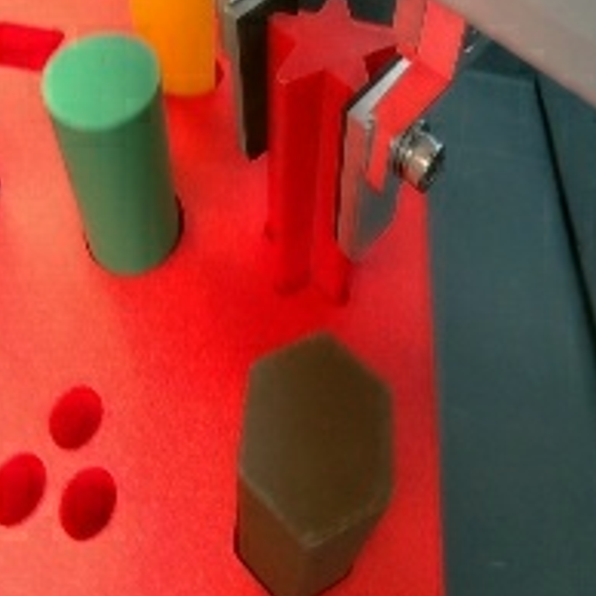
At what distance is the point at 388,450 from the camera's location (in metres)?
0.09

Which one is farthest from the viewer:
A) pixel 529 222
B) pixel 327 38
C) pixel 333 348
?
pixel 529 222

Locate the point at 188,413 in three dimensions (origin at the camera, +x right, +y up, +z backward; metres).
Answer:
(-0.033, -0.026, -0.148)

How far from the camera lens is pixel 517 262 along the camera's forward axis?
0.25 m

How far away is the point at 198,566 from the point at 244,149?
0.09 m

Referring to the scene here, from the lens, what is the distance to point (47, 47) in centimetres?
22.3

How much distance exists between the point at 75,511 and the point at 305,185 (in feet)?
0.32

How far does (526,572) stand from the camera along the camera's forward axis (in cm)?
18.5

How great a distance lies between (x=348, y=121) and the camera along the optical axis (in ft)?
0.35

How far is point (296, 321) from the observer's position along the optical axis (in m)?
0.17

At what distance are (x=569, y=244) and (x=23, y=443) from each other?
0.26 m

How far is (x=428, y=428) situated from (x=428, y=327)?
2.9 cm

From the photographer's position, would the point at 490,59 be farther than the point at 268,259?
Yes

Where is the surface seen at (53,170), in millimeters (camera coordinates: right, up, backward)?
(-95, 37, -183)

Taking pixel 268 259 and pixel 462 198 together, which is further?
pixel 462 198

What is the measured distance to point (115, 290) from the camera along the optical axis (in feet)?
0.54

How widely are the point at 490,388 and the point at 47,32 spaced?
0.788ft

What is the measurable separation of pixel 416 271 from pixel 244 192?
2.74 inches

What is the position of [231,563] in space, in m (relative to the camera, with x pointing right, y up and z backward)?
(-0.018, -0.053, -0.130)

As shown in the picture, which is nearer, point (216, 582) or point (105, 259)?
point (216, 582)

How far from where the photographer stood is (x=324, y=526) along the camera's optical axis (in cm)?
8.6

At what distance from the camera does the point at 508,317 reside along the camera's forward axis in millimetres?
235

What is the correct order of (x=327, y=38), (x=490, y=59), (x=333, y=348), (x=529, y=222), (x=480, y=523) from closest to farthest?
(x=333, y=348), (x=327, y=38), (x=480, y=523), (x=529, y=222), (x=490, y=59)
